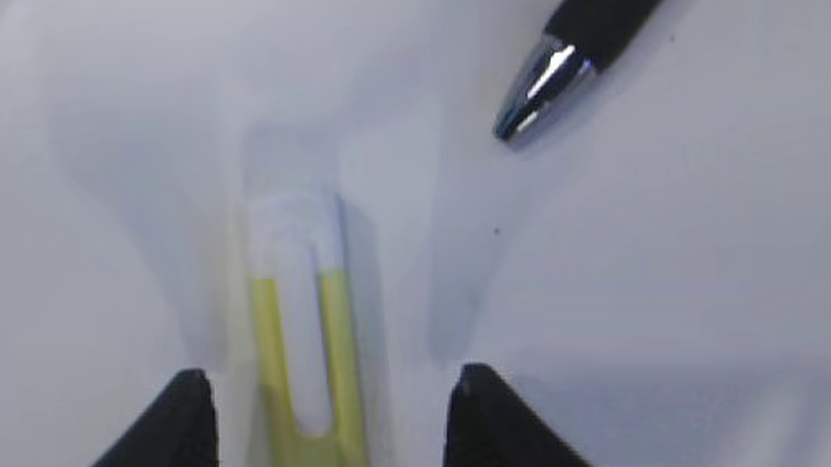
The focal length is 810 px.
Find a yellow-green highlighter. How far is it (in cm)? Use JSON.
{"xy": [300, 292], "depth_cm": 12.0}
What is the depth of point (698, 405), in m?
0.137
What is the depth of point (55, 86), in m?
0.126
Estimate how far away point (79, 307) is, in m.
0.133
